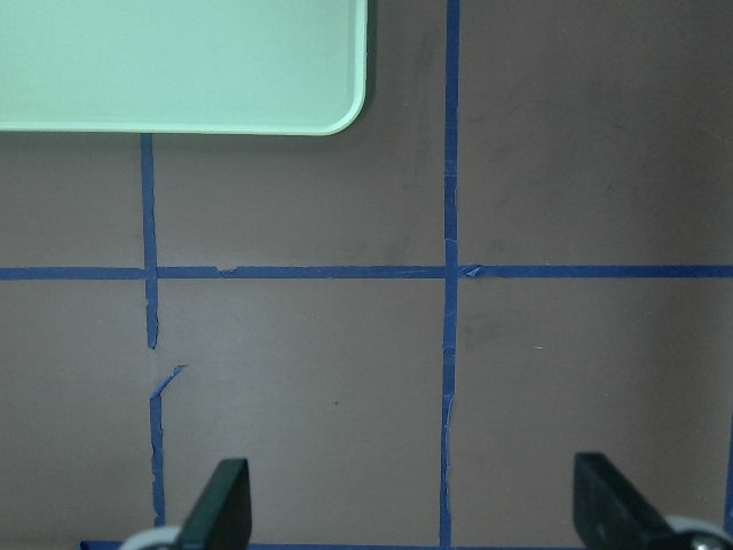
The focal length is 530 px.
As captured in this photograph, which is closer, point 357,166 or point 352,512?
point 357,166

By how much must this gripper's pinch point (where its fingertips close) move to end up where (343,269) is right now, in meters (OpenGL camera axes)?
(-0.032, 0.063, -0.268)

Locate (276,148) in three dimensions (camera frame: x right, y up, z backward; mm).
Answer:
(-72, 101, -419)

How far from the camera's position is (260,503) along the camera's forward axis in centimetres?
45.1

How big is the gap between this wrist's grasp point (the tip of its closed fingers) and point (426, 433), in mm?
292

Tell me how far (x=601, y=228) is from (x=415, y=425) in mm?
218

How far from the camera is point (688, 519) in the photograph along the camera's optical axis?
17.48 inches

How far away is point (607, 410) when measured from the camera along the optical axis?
0.436m

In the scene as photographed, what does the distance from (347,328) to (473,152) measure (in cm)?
17.1

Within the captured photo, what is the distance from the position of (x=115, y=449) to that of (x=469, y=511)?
30.3 centimetres

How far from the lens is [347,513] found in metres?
0.450

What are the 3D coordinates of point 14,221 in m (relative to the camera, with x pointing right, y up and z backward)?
(-0.287, 0.045, -0.430)

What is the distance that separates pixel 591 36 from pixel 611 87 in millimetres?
42

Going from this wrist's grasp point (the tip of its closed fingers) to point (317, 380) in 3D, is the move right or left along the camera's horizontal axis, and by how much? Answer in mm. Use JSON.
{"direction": "left", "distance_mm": 54}

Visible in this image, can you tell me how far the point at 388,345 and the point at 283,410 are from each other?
0.340 feet

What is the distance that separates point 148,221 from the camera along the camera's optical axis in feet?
1.404

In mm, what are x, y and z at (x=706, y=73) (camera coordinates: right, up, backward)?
(259, 156, -405)

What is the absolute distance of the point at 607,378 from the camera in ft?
1.420

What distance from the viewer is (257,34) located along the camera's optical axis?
0.407 metres

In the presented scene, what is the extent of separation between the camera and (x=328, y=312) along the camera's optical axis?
0.432 metres

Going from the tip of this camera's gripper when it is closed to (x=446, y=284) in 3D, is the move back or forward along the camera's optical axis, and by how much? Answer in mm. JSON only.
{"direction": "forward", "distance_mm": 267}

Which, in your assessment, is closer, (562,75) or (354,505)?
(562,75)

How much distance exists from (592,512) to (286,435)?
343 millimetres

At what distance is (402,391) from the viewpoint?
17.23 inches

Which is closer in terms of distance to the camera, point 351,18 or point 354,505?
point 351,18
